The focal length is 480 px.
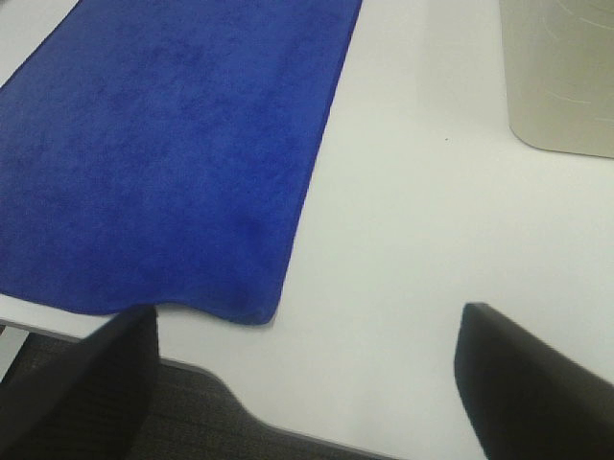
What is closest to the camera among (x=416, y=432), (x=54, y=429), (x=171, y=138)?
(x=54, y=429)

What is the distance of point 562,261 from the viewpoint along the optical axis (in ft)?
1.239

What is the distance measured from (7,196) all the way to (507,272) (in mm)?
420

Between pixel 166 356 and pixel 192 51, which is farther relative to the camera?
pixel 192 51

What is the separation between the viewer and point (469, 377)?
0.372 feet

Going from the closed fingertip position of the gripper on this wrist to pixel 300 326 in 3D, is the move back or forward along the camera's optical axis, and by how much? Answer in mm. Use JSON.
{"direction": "forward", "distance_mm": 229}

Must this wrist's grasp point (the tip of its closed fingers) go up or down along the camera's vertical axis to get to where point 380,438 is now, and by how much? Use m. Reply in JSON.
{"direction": "down", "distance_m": 0.111}

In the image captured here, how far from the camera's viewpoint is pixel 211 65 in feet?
1.697

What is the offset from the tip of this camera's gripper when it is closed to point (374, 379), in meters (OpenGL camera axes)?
(0.046, -0.082, -0.206)

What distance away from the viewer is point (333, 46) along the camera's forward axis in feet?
1.756

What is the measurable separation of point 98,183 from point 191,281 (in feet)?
0.445

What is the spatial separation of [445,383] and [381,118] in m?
0.256

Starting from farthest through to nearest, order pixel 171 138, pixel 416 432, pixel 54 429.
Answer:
pixel 171 138 → pixel 416 432 → pixel 54 429

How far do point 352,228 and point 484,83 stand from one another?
23.1cm

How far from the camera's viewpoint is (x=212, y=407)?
3.892 ft

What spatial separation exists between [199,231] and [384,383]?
0.612 ft

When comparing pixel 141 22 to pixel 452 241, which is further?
pixel 141 22

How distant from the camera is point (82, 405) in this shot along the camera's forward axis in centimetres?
8.2

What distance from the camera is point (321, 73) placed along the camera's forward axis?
0.510 metres

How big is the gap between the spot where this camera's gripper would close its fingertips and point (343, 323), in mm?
237

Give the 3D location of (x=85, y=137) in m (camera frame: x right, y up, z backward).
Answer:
(-0.209, 0.072, -0.457)

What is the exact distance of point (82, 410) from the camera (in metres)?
0.082

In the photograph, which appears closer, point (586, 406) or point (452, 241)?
point (586, 406)

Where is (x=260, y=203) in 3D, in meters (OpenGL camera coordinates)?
(-0.040, 0.008, -0.412)

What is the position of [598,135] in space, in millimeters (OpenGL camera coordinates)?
(248, 67, -414)

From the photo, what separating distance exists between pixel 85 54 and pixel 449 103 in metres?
0.392

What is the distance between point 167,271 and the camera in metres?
0.373
